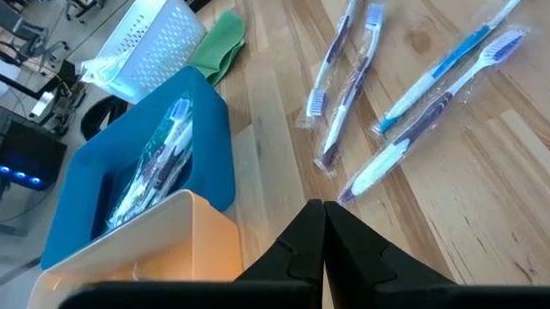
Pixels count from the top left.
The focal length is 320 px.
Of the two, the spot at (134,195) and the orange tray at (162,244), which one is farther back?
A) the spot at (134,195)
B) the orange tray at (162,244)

A)

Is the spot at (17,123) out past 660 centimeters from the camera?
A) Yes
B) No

B)

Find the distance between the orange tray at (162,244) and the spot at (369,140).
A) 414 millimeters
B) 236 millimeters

B)

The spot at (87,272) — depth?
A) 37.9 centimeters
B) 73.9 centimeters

A)

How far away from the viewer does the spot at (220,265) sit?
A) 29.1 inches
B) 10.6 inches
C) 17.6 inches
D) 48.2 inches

B)

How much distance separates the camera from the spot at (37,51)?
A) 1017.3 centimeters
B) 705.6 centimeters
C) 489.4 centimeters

C)

